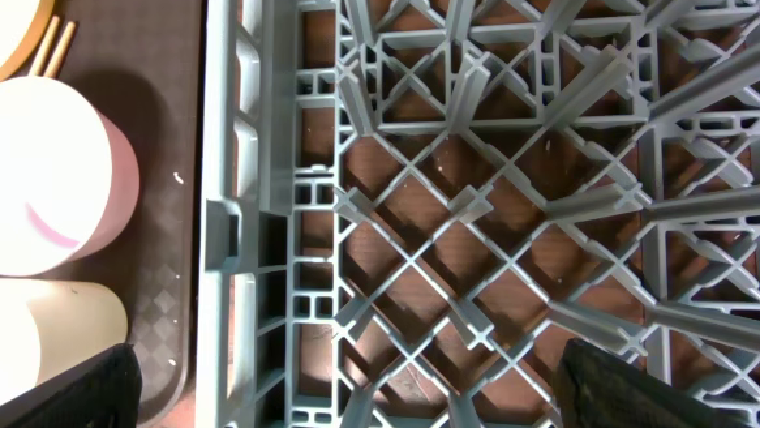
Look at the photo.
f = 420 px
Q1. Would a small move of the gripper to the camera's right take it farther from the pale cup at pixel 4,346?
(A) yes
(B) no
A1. A

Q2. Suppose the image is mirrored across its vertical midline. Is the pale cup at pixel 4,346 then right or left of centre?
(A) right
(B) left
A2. A

